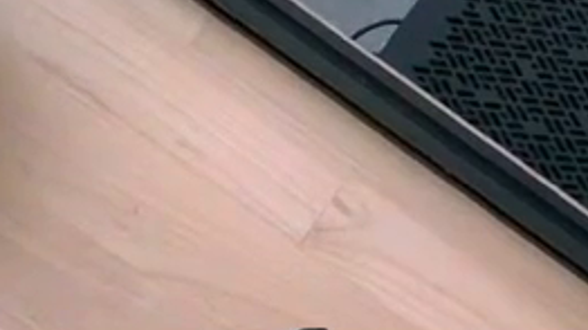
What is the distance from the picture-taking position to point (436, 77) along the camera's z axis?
0.668 metres

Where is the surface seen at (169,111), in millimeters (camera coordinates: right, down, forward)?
(-53, -23, 353)

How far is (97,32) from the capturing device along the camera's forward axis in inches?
14.35

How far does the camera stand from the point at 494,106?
2.172ft

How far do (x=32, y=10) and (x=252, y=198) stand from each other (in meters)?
0.130

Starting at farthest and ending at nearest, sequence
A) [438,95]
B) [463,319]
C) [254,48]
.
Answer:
[438,95]
[254,48]
[463,319]

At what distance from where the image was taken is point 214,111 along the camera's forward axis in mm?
354

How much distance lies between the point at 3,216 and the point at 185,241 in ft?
0.241

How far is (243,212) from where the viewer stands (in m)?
0.339

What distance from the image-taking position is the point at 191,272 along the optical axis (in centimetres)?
33.1

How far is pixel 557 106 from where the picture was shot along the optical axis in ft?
2.181

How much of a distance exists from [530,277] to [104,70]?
216 millimetres

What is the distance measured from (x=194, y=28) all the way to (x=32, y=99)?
0.076 metres

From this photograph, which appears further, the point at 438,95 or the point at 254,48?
the point at 438,95

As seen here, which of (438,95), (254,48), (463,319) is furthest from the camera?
(438,95)

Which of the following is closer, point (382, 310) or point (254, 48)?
point (382, 310)

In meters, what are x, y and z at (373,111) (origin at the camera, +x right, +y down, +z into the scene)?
(0.038, -0.025, 0.345)

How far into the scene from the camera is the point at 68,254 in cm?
33.3

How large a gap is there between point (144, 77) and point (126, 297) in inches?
3.93

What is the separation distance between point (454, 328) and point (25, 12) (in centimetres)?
23.9

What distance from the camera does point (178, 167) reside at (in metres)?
0.346

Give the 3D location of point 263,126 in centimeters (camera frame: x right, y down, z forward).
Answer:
(-1.2, -1.7, 35.2)
